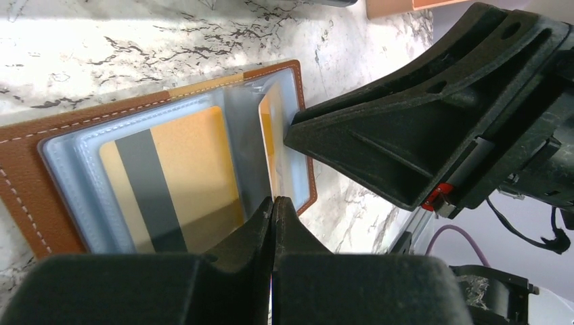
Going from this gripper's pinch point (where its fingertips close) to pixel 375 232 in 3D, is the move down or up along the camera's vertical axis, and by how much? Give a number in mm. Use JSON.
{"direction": "down", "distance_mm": 62}

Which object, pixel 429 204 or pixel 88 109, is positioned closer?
pixel 88 109

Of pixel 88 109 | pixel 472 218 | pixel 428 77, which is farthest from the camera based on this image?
pixel 472 218

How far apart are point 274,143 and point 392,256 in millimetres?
139

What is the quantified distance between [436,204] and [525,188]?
0.045 m

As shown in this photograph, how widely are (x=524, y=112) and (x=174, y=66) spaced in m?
0.153

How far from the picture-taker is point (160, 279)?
32 mm

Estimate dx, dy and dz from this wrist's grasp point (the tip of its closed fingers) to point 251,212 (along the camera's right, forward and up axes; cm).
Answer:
(-1.4, 1.4, -0.7)

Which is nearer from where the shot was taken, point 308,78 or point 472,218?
point 308,78

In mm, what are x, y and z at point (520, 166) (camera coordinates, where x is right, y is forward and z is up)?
(112, 141, 0)

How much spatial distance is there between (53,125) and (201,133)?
5.4cm

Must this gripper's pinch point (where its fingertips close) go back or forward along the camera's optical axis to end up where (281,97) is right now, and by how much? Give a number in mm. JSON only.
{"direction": "forward", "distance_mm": 30}

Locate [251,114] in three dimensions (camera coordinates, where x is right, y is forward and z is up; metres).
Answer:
(-0.020, 0.154, 0.027)

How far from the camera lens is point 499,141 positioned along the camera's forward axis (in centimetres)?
13.5

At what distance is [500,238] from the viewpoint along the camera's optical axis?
1.929 ft

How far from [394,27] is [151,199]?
1.134 feet

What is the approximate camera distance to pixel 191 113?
5.02 inches

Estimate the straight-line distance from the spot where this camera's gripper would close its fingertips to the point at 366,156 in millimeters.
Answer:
56

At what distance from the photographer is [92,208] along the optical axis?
98 millimetres

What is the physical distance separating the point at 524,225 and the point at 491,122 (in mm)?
578

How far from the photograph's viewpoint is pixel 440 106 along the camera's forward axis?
13.8cm

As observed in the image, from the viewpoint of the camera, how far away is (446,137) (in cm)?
14.4

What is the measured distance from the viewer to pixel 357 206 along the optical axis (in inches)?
11.98

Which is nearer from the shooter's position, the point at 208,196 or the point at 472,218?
the point at 208,196

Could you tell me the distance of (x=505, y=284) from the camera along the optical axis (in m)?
0.315

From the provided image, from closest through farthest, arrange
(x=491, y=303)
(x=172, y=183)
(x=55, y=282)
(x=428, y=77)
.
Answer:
1. (x=55, y=282)
2. (x=172, y=183)
3. (x=428, y=77)
4. (x=491, y=303)

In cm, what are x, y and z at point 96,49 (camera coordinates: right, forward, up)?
(-6.8, 10.2, 4.1)
